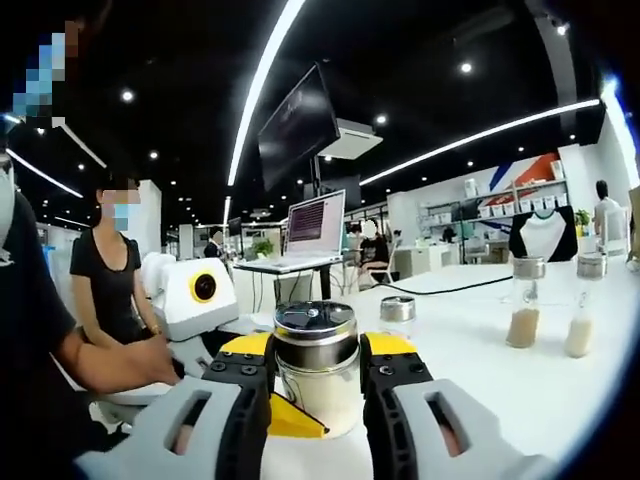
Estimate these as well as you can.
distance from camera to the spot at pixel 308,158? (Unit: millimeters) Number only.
743
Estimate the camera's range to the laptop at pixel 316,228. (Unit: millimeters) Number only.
815
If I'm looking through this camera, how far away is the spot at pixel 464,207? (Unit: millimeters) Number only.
3052
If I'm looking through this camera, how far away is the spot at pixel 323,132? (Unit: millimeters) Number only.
624
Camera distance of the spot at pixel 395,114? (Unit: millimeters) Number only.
2866
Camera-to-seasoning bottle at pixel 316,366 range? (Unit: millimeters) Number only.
88
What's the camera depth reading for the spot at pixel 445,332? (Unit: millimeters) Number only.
281
